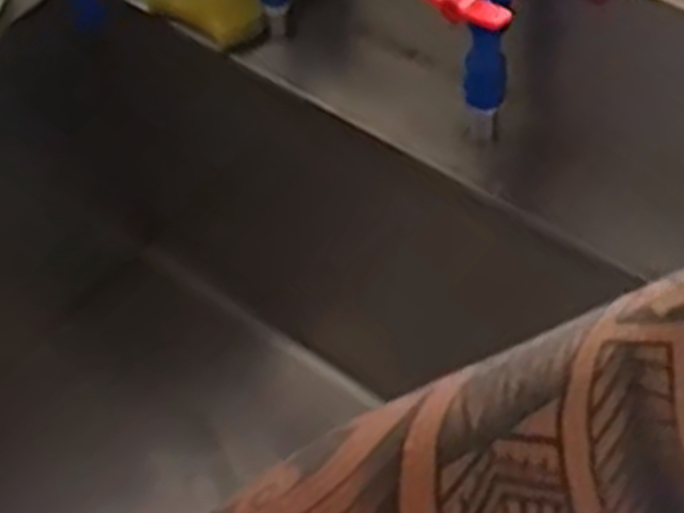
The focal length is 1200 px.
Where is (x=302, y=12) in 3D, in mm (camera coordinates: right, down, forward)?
(-31, -193, 942)

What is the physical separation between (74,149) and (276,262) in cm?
28.5

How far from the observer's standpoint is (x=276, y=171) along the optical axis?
122.6 centimetres

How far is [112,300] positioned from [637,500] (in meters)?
0.965

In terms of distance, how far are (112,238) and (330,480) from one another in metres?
0.899

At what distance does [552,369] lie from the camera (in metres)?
0.310

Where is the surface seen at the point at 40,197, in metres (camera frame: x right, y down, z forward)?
(-0.279, -0.055, 1.105)

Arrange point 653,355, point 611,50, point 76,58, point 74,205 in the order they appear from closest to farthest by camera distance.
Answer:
point 653,355 → point 611,50 → point 76,58 → point 74,205

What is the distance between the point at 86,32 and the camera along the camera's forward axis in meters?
0.998

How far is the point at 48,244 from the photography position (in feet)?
3.744

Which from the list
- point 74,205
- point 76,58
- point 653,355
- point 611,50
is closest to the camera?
point 653,355

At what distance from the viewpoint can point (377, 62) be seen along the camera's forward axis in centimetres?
94.4

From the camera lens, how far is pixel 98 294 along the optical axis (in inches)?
47.53

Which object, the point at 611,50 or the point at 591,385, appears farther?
the point at 611,50

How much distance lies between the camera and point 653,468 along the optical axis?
0.304 metres

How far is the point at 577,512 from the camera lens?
0.998 feet

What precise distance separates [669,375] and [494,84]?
0.546 m

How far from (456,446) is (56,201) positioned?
868 millimetres

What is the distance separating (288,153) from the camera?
1.214 metres

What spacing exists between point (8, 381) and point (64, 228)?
0.165 meters

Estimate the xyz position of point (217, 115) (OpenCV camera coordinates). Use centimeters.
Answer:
(-12.0, -13.6, 115.1)

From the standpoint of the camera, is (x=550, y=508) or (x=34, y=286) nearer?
(x=550, y=508)

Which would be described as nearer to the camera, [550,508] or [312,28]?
[550,508]
